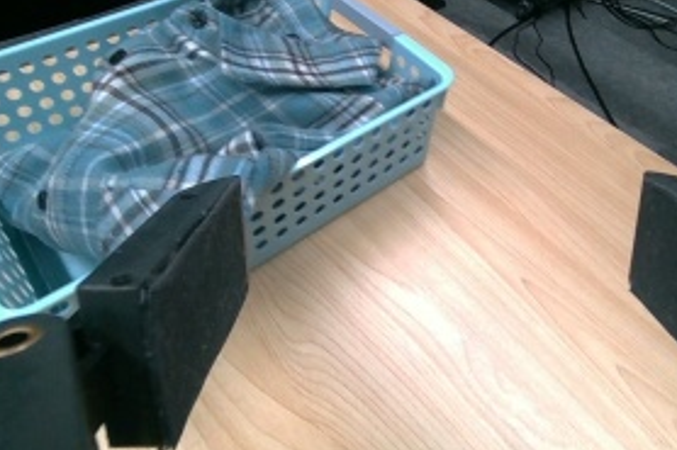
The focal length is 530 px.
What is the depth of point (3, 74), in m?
0.36
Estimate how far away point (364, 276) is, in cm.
35.3
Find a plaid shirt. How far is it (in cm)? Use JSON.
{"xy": [230, 88], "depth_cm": 32.6}
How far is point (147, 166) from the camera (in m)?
0.26
